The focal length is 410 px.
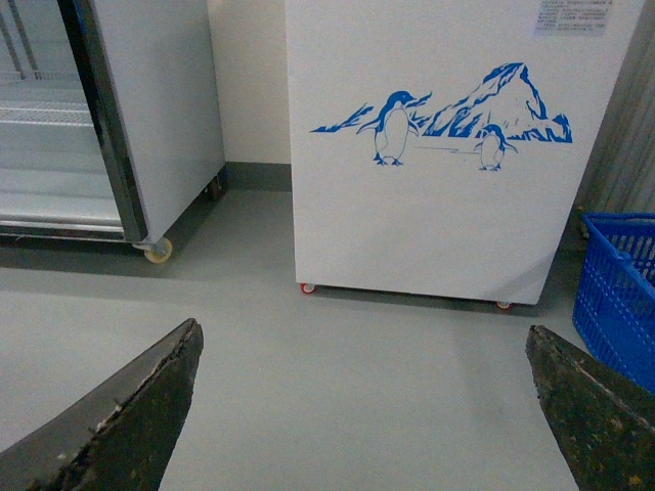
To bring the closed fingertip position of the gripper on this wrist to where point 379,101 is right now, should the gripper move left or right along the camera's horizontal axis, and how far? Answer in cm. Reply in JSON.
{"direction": "right", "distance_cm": 7.5}

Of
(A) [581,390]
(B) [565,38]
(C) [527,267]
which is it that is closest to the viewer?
(A) [581,390]

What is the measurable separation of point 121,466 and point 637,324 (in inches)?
31.89

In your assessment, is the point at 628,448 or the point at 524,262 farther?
the point at 524,262

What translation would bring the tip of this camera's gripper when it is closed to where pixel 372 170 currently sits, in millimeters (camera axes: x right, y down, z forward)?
(69, -162, 612)

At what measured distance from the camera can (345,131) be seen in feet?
2.267

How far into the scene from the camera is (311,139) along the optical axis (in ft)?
2.316

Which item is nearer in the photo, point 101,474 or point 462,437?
point 101,474

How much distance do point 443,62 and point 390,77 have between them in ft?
0.270

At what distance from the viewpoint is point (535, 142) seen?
2.145ft

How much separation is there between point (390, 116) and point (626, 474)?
654 mm

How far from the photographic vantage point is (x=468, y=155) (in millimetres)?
678

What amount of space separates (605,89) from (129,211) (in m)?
0.895

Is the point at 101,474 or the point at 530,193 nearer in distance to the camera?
the point at 101,474

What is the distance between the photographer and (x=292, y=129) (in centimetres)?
70.3

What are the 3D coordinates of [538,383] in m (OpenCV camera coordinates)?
(0.049, 0.031, 0.095)

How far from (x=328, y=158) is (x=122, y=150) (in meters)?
0.424

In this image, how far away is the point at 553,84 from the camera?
611mm

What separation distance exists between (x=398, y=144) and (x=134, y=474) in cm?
67.0

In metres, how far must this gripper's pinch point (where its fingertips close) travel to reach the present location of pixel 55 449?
0.065

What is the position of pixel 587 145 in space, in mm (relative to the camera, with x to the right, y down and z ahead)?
(414, -167, 643)

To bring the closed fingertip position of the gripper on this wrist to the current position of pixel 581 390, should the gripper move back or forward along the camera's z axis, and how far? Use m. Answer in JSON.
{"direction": "back", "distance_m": 0.022}

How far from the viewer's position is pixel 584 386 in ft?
0.260

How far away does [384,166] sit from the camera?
2.323 feet

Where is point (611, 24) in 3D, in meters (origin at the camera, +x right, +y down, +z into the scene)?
(0.393, -0.315, 0.561)

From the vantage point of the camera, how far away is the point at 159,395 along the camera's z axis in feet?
0.258

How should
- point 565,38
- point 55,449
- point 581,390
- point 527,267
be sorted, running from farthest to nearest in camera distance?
point 527,267 → point 565,38 → point 581,390 → point 55,449
